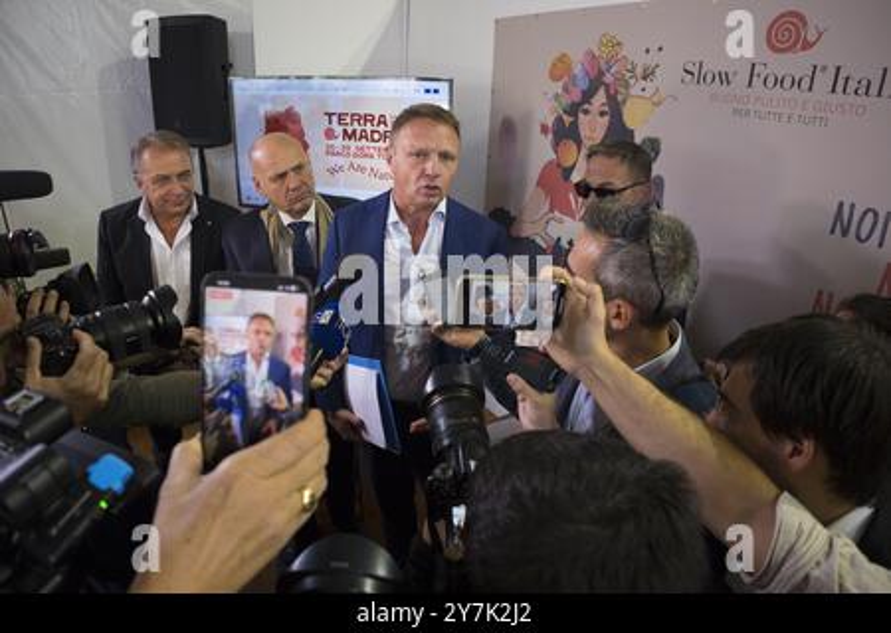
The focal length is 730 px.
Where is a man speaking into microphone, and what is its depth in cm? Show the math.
Position in the image: (402, 250)
Edges: (391, 550), (422, 103)
Size in pixels = sqrt((422 - 391)**2 + (550 - 103)**2) = 448 px
True size ~ 106.0 cm
Depth = focal length * true size / size in pixels = 730 * 106.0 / 448 = 172.7 cm
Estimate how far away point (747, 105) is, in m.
1.529
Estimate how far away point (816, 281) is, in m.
1.443
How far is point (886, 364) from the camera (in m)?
0.876
